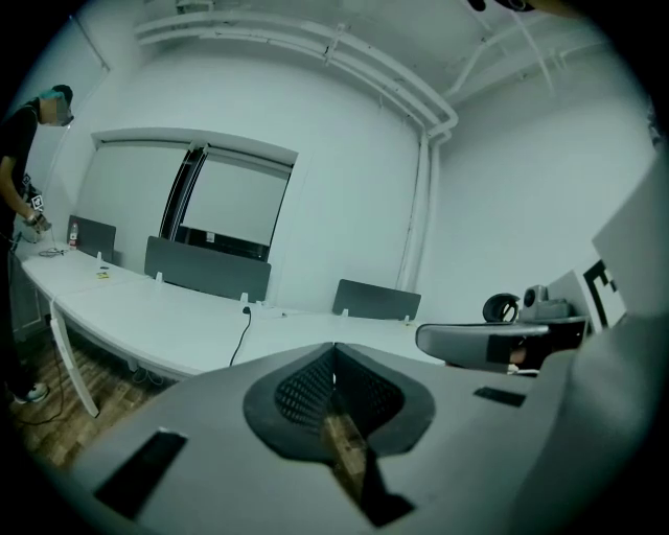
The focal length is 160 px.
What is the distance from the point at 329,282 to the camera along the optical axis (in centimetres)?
108.8

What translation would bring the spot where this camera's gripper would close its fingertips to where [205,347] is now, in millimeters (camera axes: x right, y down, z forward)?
(-395, 187, 256)

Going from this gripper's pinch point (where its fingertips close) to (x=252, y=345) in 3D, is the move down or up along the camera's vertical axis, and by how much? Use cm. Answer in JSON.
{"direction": "down", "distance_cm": 21.1}

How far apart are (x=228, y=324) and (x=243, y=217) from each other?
30.49 inches

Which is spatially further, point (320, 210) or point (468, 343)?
point (320, 210)

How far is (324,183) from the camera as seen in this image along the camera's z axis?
101.2 centimetres

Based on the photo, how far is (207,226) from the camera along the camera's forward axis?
3.008 feet

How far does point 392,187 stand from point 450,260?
806mm

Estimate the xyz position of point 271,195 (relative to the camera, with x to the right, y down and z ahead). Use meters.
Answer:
(-0.463, -0.527, 1.056)

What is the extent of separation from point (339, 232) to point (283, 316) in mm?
652

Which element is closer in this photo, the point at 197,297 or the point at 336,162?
the point at 197,297

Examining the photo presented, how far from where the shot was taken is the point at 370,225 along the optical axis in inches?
46.07

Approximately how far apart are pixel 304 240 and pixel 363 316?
65.7 cm

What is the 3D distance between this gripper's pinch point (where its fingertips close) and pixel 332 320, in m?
0.864

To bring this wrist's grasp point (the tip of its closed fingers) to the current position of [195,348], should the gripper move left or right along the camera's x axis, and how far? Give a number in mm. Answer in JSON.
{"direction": "left", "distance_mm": 412}

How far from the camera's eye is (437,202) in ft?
4.455

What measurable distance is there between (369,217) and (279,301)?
88.2 cm

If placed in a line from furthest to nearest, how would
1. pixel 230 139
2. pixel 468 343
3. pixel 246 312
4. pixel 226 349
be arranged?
pixel 230 139, pixel 246 312, pixel 226 349, pixel 468 343

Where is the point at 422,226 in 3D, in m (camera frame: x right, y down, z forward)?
(0.837, -0.393, 1.359)

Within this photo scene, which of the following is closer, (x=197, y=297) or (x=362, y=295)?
(x=197, y=297)

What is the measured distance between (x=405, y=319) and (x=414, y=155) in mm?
1596

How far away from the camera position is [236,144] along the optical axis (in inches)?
32.96

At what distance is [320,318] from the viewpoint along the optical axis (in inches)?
36.05

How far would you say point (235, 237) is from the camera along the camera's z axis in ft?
3.275

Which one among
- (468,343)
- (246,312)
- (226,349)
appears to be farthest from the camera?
(246,312)

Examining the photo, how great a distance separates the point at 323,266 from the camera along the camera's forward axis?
1061mm

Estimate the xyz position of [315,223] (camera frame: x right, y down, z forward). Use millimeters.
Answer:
(-127, -294, 1014)
